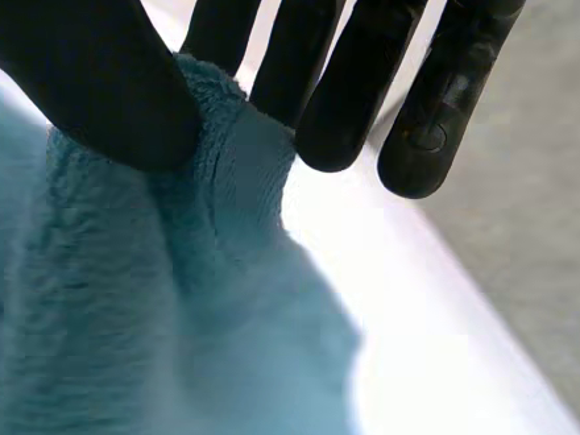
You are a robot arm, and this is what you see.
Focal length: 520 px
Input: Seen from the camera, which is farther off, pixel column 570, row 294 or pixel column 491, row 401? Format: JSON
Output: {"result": "pixel column 570, row 294"}
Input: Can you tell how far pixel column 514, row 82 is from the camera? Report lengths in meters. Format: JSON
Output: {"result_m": 0.737}
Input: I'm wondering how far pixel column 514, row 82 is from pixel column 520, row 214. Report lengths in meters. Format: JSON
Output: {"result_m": 0.193}
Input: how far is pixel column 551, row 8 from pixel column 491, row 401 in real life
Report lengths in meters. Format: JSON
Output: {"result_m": 0.547}
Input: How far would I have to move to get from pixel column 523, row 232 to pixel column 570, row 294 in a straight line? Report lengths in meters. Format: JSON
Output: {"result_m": 0.091}
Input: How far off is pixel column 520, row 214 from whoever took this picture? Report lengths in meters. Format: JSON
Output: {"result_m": 0.683}
